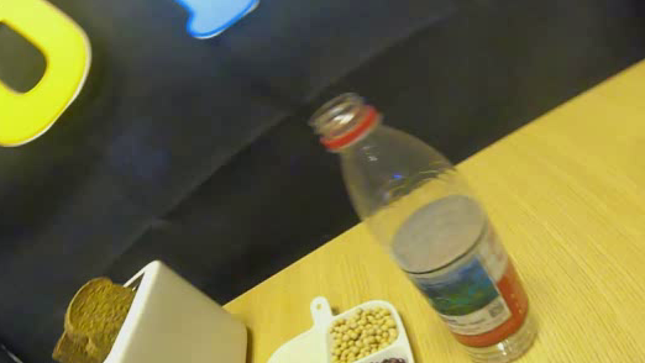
Which would the camera see as farther away: the spot at pixel (108, 108) or the plastic bottle at pixel (442, 235)? Answer in JSON.

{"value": "spot at pixel (108, 108)"}

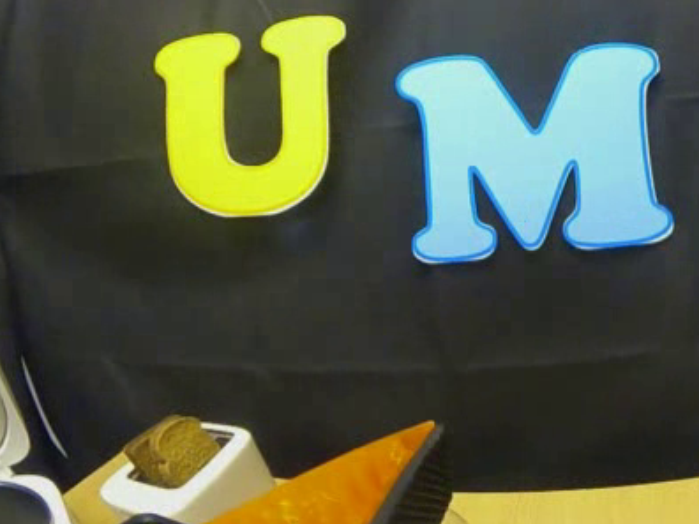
Which would the camera see as farther away: the spot at pixel (193, 323) or the spot at pixel (500, 486)? Answer in JSON.

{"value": "spot at pixel (193, 323)"}

